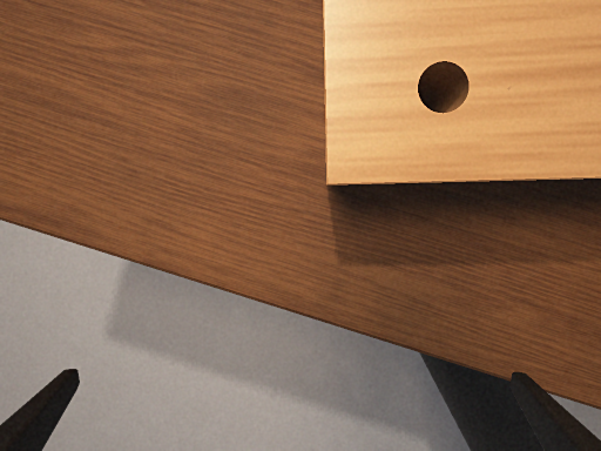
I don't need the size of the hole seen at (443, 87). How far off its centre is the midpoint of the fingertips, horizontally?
9.1 centimeters
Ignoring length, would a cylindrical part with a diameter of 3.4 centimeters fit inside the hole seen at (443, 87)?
No
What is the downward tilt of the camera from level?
83°
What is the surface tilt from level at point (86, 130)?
0°
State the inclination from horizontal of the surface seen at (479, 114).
0°
